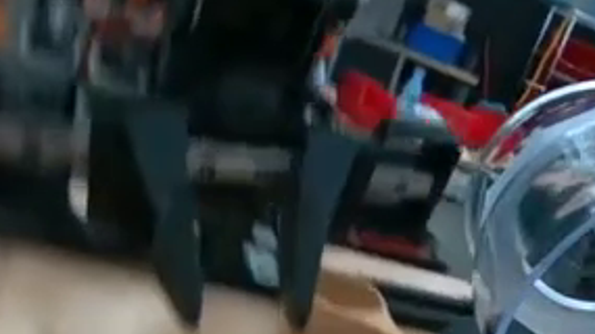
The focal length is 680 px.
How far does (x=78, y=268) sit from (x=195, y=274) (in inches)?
18.29

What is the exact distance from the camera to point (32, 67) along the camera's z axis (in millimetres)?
257

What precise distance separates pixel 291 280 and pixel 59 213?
482 mm

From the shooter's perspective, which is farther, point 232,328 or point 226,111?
point 232,328

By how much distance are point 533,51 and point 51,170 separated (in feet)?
16.837

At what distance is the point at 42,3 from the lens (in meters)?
2.304

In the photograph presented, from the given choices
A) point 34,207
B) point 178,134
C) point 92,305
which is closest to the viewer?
point 178,134

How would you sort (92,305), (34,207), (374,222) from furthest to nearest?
(34,207) > (92,305) > (374,222)

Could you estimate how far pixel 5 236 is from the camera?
65.4 centimetres

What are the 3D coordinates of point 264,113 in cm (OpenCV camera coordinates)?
(-1.2, -2.0, 26.8)

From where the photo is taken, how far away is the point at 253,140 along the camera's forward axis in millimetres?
266

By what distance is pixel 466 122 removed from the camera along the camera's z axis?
2.811 m

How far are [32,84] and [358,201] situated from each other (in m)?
0.125

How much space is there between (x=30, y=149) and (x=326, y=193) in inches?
4.20

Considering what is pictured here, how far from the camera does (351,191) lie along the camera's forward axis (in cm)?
27.3

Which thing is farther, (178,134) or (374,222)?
(374,222)

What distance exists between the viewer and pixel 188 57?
0.882 feet

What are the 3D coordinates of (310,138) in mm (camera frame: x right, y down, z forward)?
(6, -10, 259)

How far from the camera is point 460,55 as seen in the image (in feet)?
16.116

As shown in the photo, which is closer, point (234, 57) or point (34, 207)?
point (234, 57)

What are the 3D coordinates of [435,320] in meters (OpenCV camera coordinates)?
(0.159, 0.177, 0.754)

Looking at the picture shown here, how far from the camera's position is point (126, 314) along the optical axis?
0.592m

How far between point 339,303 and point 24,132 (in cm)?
43.0
